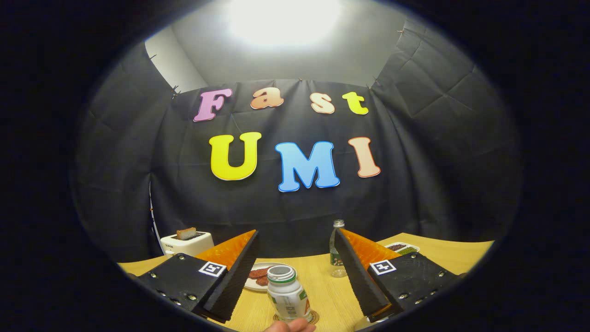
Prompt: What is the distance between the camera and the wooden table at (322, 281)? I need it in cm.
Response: In this image, the depth of the wooden table at (322, 281) is roughly 30.3 cm.

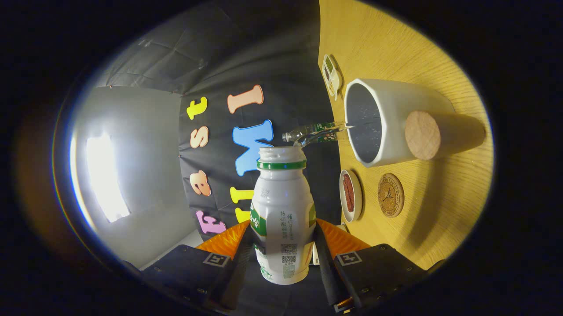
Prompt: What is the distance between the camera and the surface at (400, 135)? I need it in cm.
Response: In this image, the depth of the surface at (400, 135) is roughly 6.4 cm.

